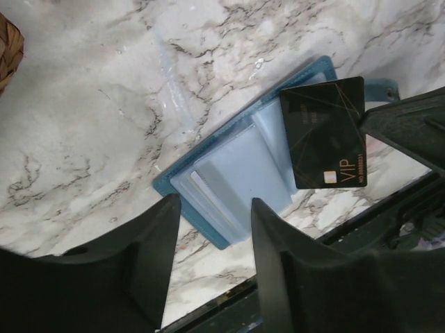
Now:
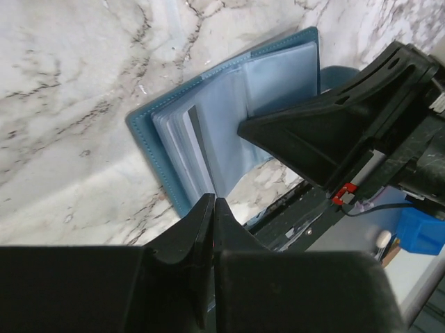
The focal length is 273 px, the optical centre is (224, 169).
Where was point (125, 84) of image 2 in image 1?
[142, 166]
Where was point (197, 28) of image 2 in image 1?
[206, 112]
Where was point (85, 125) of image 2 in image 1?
[111, 200]
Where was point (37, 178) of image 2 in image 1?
[78, 239]
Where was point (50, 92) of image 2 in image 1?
[83, 181]
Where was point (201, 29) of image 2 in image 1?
[210, 112]
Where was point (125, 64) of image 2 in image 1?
[141, 152]
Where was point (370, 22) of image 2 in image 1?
[426, 60]
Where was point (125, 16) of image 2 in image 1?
[138, 117]
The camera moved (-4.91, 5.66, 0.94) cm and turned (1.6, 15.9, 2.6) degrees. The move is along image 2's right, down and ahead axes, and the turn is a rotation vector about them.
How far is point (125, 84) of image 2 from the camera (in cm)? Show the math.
In image 1: (142, 166)
Lens distortion: small
Without the rotation = (142, 166) rotated by (-1.6, -15.9, -2.6) degrees = (49, 180)
Disparity in y = 180 - 84 = 96 px
Pixels from centre = 180 - 169 = 11 px
Depth = (focal length · move down - pixels from centre · move ahead) / disparity = (273 · 5.66 - 11 · 0.94) / 96 = (1545.18 - 10.34) / 96 = 1534.84 / 96 = 16.0 cm
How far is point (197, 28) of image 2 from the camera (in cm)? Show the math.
In image 1: (206, 112)
Lens distortion: small
Without the rotation = (206, 112) rotated by (-1.6, -15.9, -2.6) degrees = (124, 119)
Disparity in y = 119 - 28 = 91 px
Pixels from centre = 119 - 169 = -50 px
Depth = (focal length · move down - pixels from centre · move ahead) / disparity = (273 · 5.66 - (-50) · 0.94) / 91 = (1545.18 - (-47)) / 91 = 1592.18 / 91 = 17.5 cm
